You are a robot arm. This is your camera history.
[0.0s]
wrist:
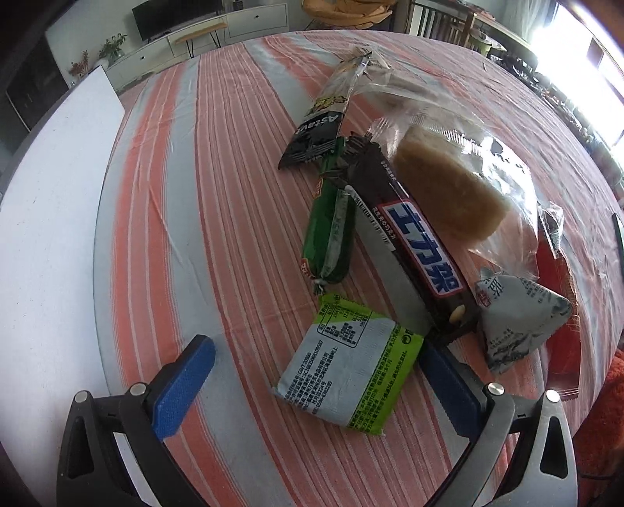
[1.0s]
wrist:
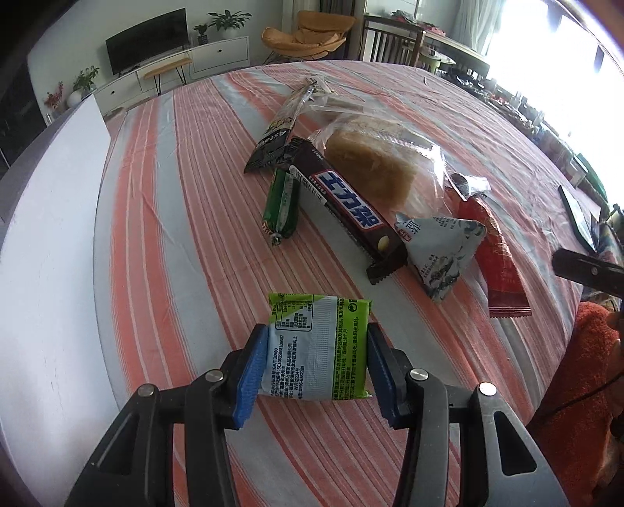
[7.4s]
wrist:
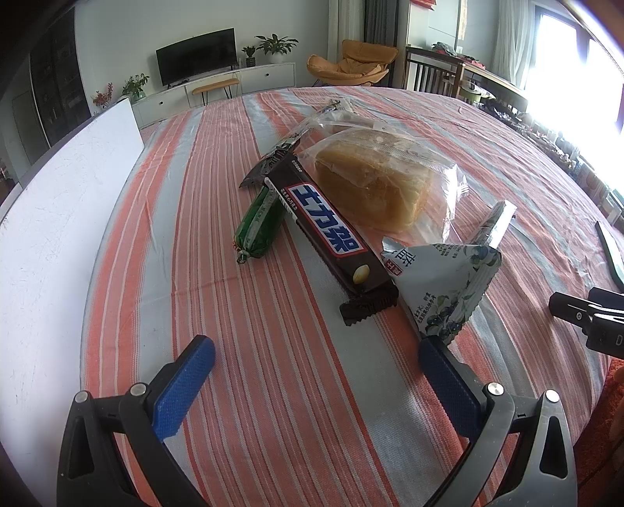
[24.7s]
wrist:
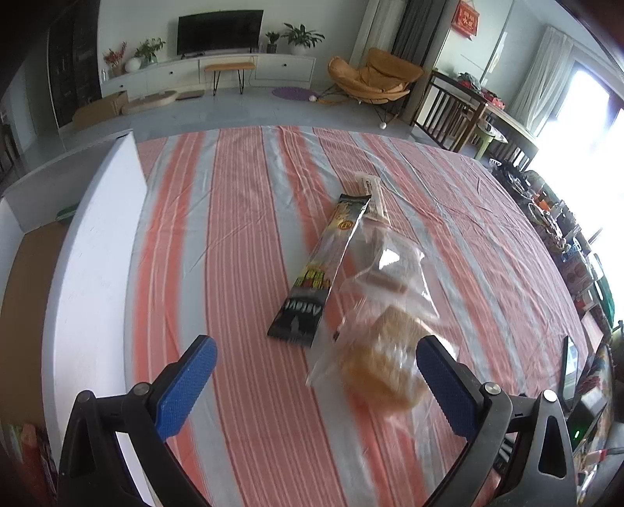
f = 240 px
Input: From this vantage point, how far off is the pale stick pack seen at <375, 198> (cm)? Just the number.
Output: 32.3
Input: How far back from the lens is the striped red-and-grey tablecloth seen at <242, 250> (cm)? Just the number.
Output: 25.1
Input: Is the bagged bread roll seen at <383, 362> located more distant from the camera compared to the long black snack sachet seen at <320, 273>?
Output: no
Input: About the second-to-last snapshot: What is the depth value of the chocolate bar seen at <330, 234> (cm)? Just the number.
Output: 11.6
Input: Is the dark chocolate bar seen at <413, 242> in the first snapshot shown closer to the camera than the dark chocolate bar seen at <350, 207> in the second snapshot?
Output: yes
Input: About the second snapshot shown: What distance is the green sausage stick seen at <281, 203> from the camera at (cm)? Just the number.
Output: 15.3
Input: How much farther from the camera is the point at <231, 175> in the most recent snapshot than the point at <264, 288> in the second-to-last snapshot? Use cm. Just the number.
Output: 18.1
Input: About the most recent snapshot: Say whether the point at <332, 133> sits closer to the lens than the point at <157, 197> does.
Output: no
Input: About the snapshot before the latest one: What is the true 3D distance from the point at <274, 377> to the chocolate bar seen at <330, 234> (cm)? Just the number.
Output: 7.4
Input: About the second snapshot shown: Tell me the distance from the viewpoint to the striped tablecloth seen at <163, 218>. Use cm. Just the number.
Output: 17.0
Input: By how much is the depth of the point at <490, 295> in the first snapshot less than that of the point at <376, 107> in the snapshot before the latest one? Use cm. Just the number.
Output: 26.2
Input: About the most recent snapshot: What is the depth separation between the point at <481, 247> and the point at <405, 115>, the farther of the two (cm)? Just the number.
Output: 166.8
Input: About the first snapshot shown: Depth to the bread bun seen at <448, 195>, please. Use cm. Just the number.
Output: 10.2
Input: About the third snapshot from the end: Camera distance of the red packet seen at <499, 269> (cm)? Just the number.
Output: 13.0
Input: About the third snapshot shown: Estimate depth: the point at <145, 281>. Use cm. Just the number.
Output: 13.6
